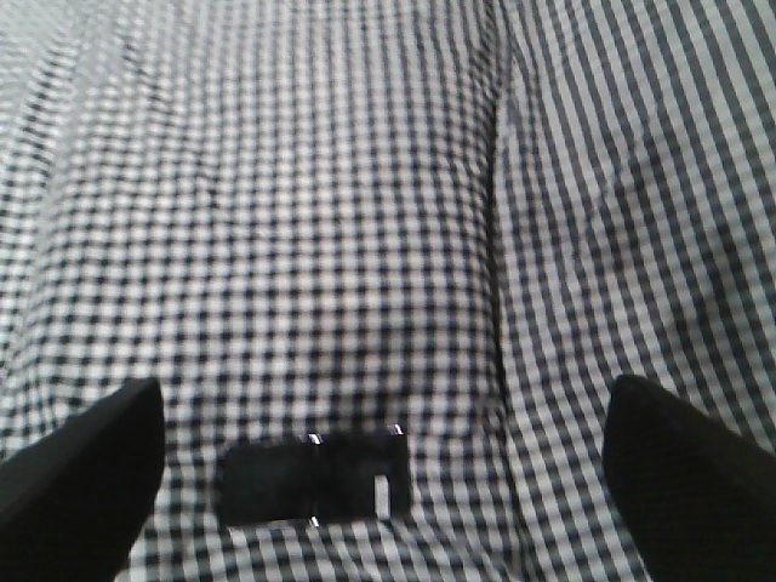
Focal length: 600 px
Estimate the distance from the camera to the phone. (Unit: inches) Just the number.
20.3
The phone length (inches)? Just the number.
6.5
